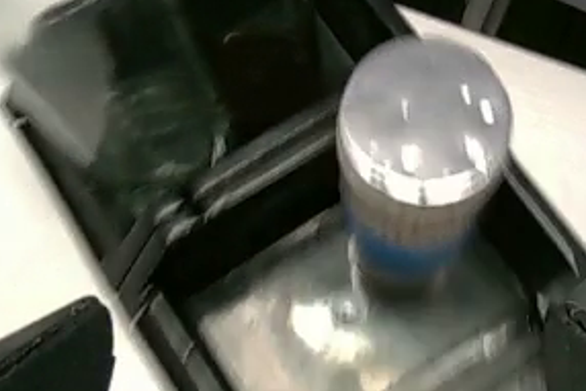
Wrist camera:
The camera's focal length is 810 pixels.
The camera's distance to the blue-labelled silver-lidded jar located at (427, 105) comes out to 26.5 centimeters.
To grasp the blue-labelled silver-lidded jar located at (427, 105), the gripper must open about 5.4 centimeters.
